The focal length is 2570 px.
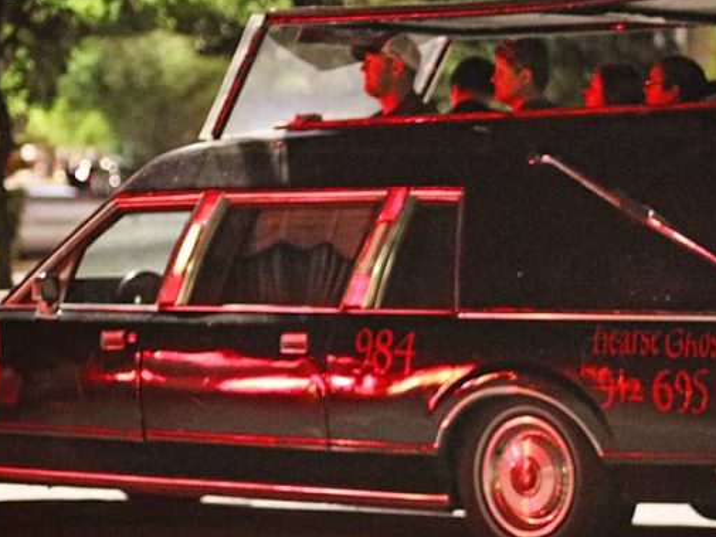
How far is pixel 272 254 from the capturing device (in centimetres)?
1067

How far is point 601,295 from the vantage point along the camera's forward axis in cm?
971

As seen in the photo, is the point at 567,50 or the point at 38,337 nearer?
the point at 38,337

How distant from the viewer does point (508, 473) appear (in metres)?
9.90

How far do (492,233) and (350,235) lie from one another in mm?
672

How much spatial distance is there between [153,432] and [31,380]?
67cm

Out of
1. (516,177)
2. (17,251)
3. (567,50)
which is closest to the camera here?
(516,177)

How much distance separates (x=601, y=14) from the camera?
36.2 ft

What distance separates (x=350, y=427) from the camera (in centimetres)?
1017

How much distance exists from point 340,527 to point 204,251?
4.84ft

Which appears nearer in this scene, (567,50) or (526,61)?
(526,61)

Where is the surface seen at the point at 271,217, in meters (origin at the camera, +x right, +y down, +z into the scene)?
(-0.36, -0.21, 10.73)

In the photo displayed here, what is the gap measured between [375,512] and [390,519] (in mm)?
299

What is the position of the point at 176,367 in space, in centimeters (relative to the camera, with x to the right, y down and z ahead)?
(-75, 41, 1065)

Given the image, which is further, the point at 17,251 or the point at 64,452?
the point at 17,251

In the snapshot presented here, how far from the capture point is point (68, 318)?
11.0 metres

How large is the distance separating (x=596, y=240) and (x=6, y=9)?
27.0 m

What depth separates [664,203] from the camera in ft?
31.7

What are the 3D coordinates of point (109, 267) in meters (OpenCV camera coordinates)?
(-3.47, -0.02, 36.19)

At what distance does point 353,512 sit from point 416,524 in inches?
23.9

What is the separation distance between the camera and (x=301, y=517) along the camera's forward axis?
11.8m

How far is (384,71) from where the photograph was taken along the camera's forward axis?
11449 millimetres

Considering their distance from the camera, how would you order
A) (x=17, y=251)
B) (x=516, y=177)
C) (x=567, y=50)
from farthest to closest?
(x=17, y=251)
(x=567, y=50)
(x=516, y=177)
